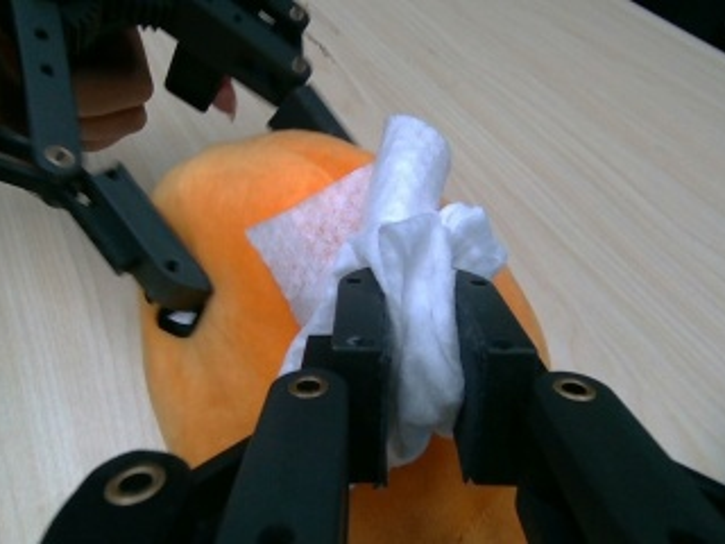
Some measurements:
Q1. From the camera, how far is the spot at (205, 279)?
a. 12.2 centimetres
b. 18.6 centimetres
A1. a

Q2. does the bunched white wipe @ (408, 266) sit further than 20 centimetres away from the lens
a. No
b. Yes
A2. a

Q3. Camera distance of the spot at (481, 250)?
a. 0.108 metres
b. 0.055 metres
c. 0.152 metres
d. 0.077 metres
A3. a

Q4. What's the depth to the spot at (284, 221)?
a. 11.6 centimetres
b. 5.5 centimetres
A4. a

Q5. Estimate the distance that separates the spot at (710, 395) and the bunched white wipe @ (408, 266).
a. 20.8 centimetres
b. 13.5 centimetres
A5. a

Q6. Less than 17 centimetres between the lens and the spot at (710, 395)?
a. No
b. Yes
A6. a

